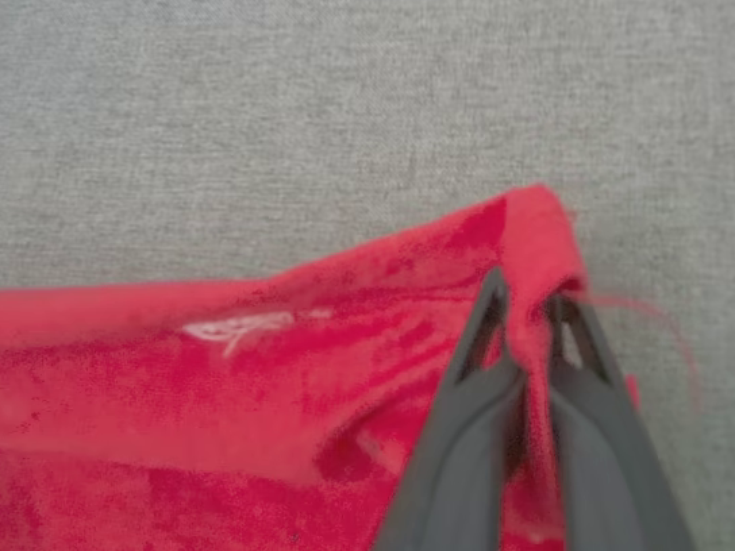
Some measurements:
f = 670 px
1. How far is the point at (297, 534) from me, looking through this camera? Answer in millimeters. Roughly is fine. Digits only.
155
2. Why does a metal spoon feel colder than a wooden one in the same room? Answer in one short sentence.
Metal conducts heat away from your hand faster than wood does.
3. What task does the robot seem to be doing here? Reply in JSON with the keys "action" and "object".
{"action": "gripping and moving or folding", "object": "red fabric"}
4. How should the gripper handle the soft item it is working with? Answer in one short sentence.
Keep a gentle but firm pinch on it and move slowly so it doesn't slip or snag.
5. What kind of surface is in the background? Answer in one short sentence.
It is a plain grey surface with a woven, fabric-like texture.
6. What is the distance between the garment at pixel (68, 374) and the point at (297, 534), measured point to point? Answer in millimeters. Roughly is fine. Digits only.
74
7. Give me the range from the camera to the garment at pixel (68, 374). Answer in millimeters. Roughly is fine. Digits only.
187
